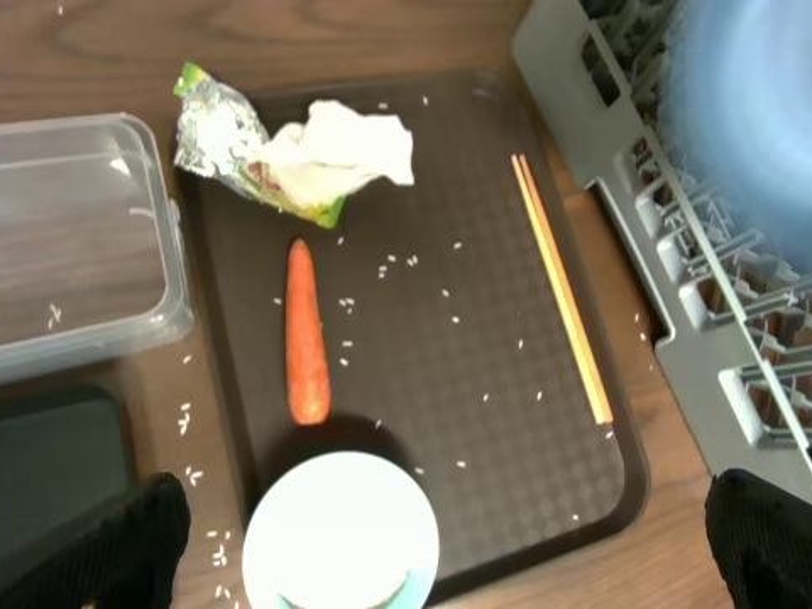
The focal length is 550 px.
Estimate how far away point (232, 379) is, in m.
0.392
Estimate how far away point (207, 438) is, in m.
0.382
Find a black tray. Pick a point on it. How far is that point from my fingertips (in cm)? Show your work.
Where the fingertips would meet: pixel (443, 499), depth ~ 9.5 cm
Black tray: pixel (533, 479), depth ~ 42.3 cm
Forward = object depth - fingertip depth = 42.3 - 9.5 = 32.8 cm
Right of the fingertips ~ 6.6 cm
Down from the fingertips ~ 10.0 cm
Straight-line distance = sqrt(forward**2 + right**2 + down**2) = sqrt(32.8**2 + 6.6**2 + 10.0**2) = 34.9 cm
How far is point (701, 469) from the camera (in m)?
0.458
